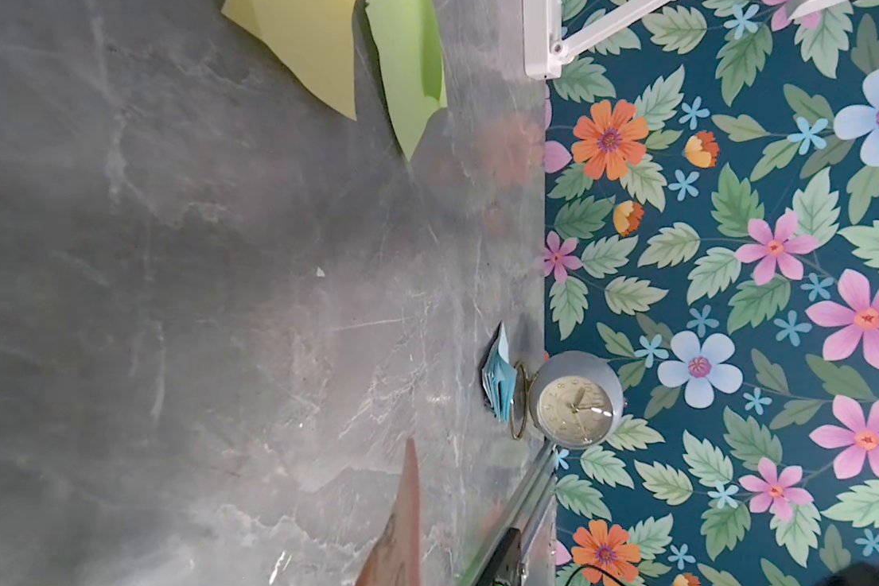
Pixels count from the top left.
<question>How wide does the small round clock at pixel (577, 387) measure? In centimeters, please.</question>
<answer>About 8.7 centimeters.</answer>
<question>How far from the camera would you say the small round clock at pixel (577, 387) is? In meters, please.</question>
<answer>About 0.503 meters.</answer>
